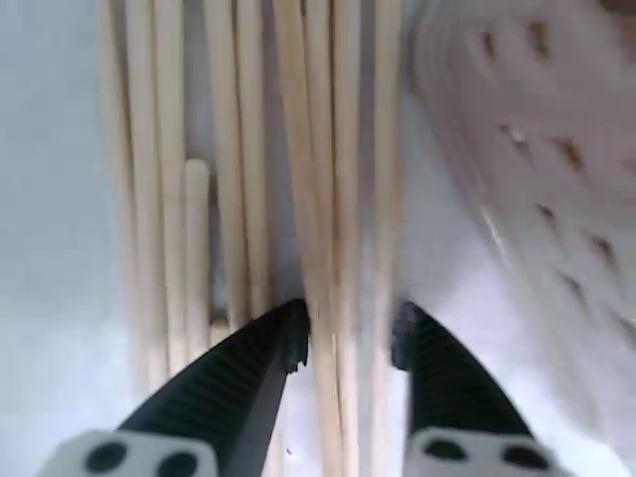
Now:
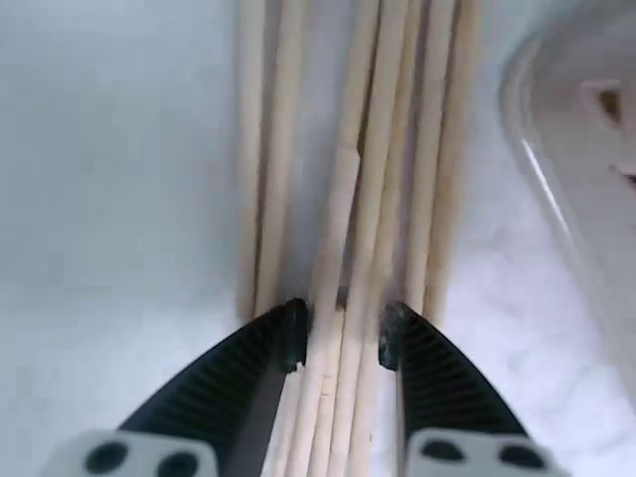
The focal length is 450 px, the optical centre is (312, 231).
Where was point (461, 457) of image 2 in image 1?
on the gripper
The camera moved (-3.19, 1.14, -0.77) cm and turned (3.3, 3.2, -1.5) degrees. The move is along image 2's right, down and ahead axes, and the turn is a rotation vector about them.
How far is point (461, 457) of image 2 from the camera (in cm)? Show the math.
Match in image 1: it moves with the camera, so can't triangulate
Estimated depth ≈ 7.2 cm
